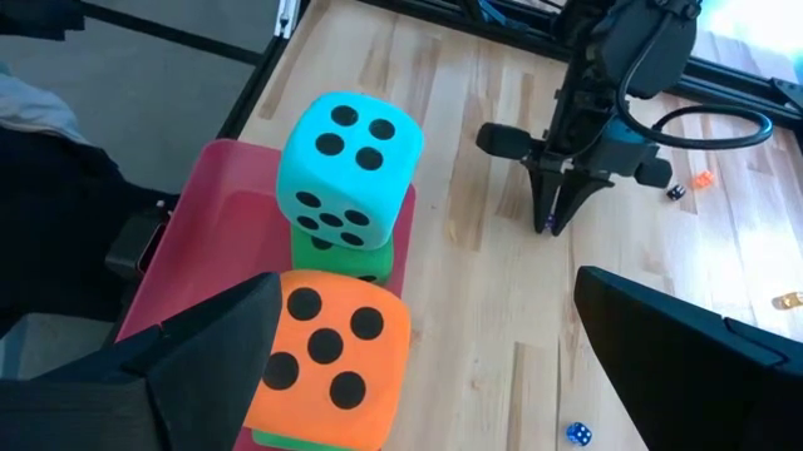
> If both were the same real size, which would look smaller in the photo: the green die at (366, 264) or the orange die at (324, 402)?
the green die
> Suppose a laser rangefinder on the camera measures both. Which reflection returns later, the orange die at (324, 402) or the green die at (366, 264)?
the green die
